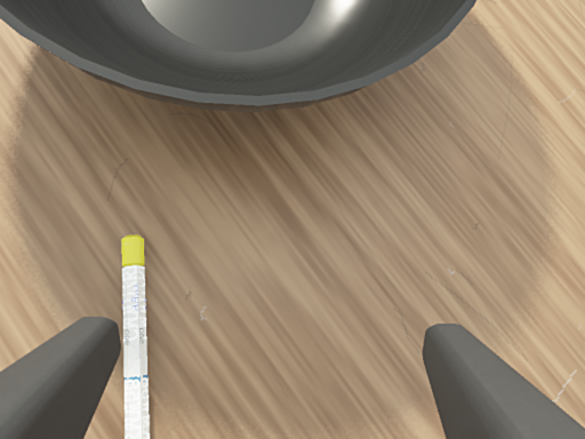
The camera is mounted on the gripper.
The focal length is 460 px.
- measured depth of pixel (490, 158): 203 millimeters
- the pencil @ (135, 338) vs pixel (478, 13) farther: pixel (478, 13)
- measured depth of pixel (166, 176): 177 millimeters
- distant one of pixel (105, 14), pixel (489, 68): pixel (489, 68)
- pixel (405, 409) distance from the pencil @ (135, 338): 100 millimeters
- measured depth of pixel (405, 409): 168 millimeters
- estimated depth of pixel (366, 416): 165 millimeters
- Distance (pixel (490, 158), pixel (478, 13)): 77 millimeters
